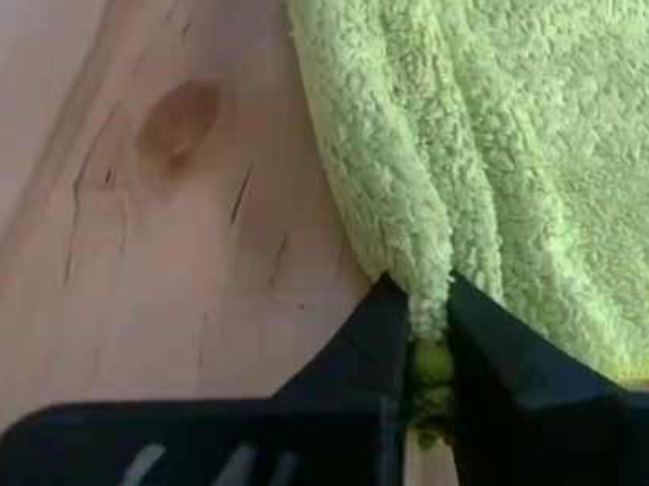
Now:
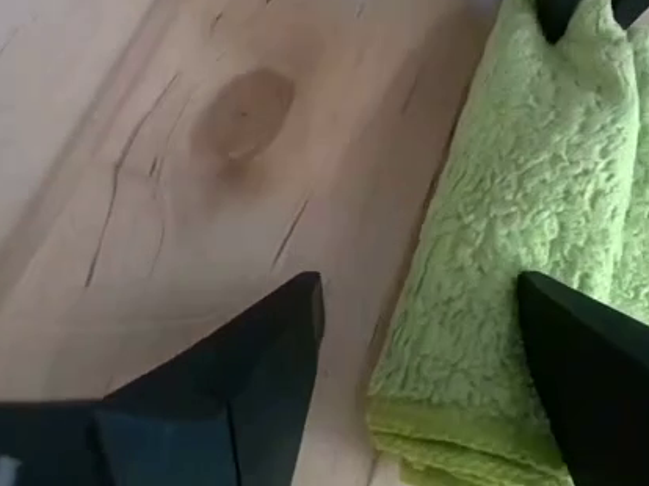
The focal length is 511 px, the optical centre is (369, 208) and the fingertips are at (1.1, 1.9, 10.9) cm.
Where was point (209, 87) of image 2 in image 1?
[145, 106]
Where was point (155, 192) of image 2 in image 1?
[113, 194]
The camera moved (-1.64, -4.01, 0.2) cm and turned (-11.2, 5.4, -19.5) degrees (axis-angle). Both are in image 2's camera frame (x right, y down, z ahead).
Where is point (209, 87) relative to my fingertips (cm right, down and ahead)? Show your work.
Same point in image 1: (145, 106)
Lens distortion: small
With the camera's turn undone = (145, 106) rotated by (11.2, -5.4, 19.5) degrees = (137, -98)
Disparity in y = -98 - 87 = -185 px
Pixels from centre = -98 - 208 = -306 px
Depth = (focal length * move down - pixels from centre * move ahead) / disparity = (511 * (-4.01) - (-306) * 0.2) / (-185) = (-2049.11 - (-61.2)) / (-185) = -1987.91 / (-185) = 10.7 cm
Right of the camera = (x - centre x) * depth / focal length = (209 - 369) * 10.7 / 511 = -3.4 cm
Down from the camera = (y - centre y) * depth / focal length = (87 - 208) * 10.7 / 511 = -2.5 cm
From the fingertips = (right, down, depth) - fingertips = (-3.4, -2.5, 10.7) - (1.1, 1.9, 10.9) = (-4.5, -4.4, -0.2) cm
Between the fingers? no
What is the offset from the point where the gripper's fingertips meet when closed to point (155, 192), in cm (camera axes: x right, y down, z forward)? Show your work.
Same point in image 1: (113, 194)
Lens distortion: small
With the camera's turn undone = (113, 194) rotated by (11.2, -5.4, 19.5) degrees = (77, -13)
Disparity in y = -13 - 192 = -205 px
Pixels from centre = -13 - 208 = -221 px
Depth = (focal length * move down - pixels from centre * move ahead) / disparity = (511 * (-4.01) - (-221) * 0.2) / (-205) = (-2049.11 - (-44.2)) / (-205) = -2004.91 / (-205) = 9.8 cm
Right of the camera = (x - centre x) * depth / focal length = (155 - 369) * 9.8 / 511 = -4.1 cm
Down from the camera = (y - centre y) * depth / focal length = (192 - 208) * 9.8 / 511 = -0.3 cm
From the fingertips = (right, down, depth) - fingertips = (-4.1, -0.3, 9.8) - (1.1, 1.9, 10.9) = (-5.2, -2.2, -1.1) cm
Between the fingers? no
